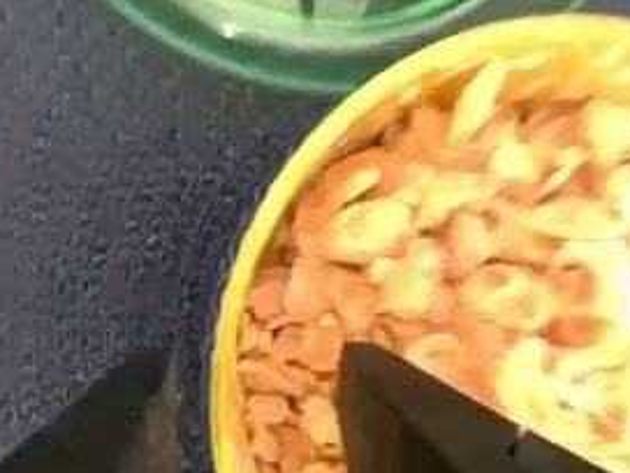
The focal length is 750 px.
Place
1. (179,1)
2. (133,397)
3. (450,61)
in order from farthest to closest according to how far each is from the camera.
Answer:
(179,1)
(450,61)
(133,397)

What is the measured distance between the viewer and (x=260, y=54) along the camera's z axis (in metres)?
0.159

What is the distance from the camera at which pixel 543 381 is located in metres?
0.138

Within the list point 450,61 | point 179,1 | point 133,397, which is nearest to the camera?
point 133,397

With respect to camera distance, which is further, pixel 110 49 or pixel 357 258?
pixel 110 49

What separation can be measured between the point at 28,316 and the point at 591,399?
111mm

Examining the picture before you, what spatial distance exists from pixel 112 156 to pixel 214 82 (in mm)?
28

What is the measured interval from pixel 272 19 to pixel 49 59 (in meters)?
0.049

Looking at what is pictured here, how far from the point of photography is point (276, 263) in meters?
0.130

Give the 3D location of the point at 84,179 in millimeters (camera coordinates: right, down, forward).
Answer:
(-51, -12, 159)

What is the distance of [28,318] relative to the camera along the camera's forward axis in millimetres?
156

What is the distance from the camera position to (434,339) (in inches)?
5.27

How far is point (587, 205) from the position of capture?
0.142 metres

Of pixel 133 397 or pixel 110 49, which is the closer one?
pixel 133 397

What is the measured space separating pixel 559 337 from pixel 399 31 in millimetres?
71

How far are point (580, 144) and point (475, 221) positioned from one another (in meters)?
0.023

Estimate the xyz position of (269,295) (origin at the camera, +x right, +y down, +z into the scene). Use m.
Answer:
(-0.008, 0.010, 0.129)

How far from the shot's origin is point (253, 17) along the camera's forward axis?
0.158 metres

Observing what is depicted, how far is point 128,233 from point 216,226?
2.0 cm

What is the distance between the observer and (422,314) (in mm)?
134

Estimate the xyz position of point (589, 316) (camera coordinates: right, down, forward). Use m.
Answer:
(0.047, 0.014, 0.141)

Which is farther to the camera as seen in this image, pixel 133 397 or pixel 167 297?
pixel 167 297

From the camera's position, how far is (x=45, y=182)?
0.157 m
